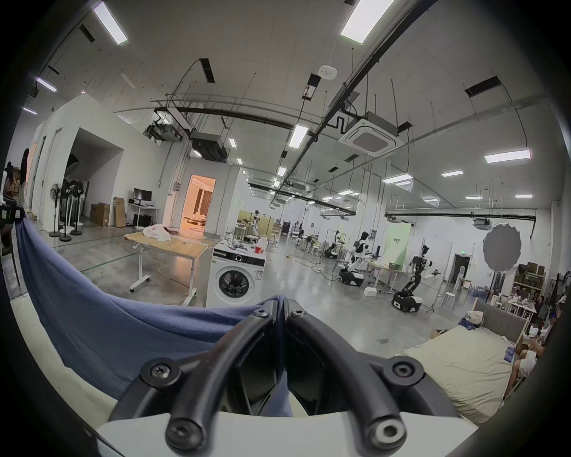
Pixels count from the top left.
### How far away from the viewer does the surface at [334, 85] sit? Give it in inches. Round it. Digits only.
136

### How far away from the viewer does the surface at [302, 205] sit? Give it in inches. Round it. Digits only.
330

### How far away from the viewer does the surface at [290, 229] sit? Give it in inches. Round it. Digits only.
330

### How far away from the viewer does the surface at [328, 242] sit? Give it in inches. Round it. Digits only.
321

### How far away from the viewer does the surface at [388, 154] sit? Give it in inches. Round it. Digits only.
176

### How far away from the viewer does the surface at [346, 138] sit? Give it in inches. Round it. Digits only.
119

